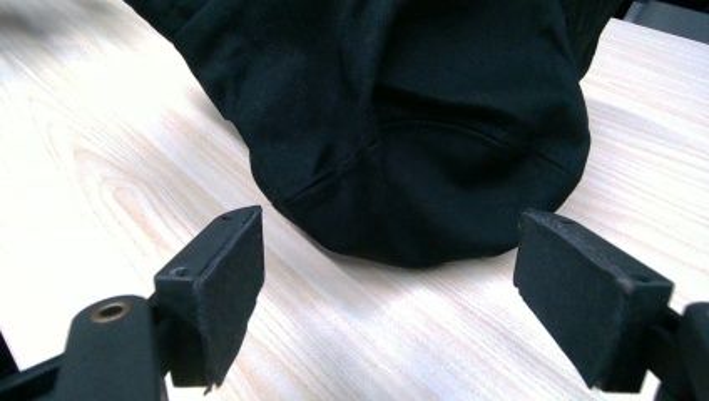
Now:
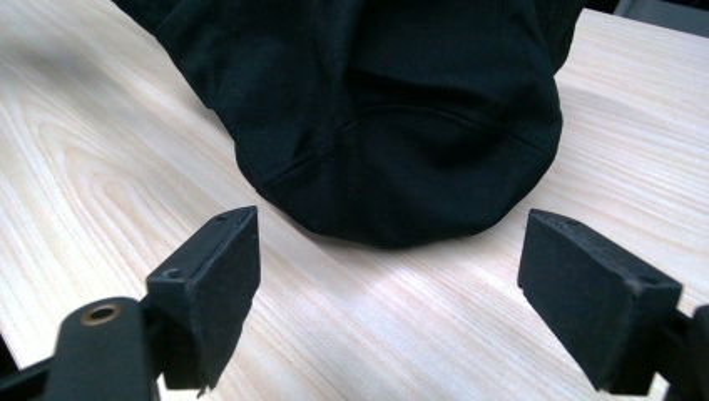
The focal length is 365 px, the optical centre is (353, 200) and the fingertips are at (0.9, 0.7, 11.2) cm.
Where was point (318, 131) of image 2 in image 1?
[340, 146]
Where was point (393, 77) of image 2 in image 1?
[420, 93]
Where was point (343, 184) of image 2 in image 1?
[365, 203]
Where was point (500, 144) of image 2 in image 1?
[525, 164]
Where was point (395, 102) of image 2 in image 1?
[420, 119]
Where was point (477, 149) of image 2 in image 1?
[502, 169]
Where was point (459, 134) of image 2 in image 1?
[484, 153]
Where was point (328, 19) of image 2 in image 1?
[357, 32]
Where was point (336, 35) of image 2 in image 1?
[364, 50]
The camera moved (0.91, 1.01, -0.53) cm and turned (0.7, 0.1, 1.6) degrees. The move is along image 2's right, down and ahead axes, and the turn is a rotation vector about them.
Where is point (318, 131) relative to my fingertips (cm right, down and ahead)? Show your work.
Match in image 1: (340, 146)
Lens distortion: small
Without the rotation = (340, 146) rotated by (-0.7, -0.1, -1.6) degrees = (338, 151)
Disparity in x = 338 - 318 = 20 px
Pixels from centre = 338 - 353 = -15 px
Depth = (focal length * move right - pixels from centre * move ahead) / disparity = (365 * 0.91 - (-15) * (-0.53)) / 20 = (332.15 - 7.95) / 20 = 324.2 / 20 = 16.2 cm
Right of the camera = (x - centre x) * depth / focal length = (318 - 353) * 16.2 / 365 = -1.6 cm
Down from the camera = (y - centre y) * depth / focal length = (131 - 200) * 16.2 / 365 = -3.1 cm
From the fingertips = (right, down, depth) - fingertips = (-1.6, -3.1, 16.2) - (0.9, 0.7, 11.2) = (-2.5, -3.8, 5.0) cm
Would closing now pinch that exact spot? no
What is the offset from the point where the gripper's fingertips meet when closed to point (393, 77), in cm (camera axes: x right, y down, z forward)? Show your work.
Match in image 1: (420, 93)
Lens distortion: small
Without the rotation = (420, 93) rotated by (-0.7, -0.1, -1.6) degrees = (416, 96)
Disparity in x = 416 - 393 = 23 px
Pixels from centre = 416 - 353 = 63 px
Depth = (focal length * move right - pixels from centre * move ahead) / disparity = (365 * 0.91 - 63 * (-0.53)) / 23 = (332.15 - (-33.39)) / 23 = 365.54 / 23 = 15.9 cm
Right of the camera = (x - centre x) * depth / focal length = (393 - 353) * 15.9 / 365 = 1.7 cm
Down from the camera = (y - centre y) * depth / focal length = (77 - 200) * 15.9 / 365 = -5.4 cm
From the fingertips = (right, down, depth) - fingertips = (1.7, -5.4, 15.9) - (0.9, 0.7, 11.2) = (0.8, -6.1, 4.7) cm
Would closing now pinch that exact spot? no
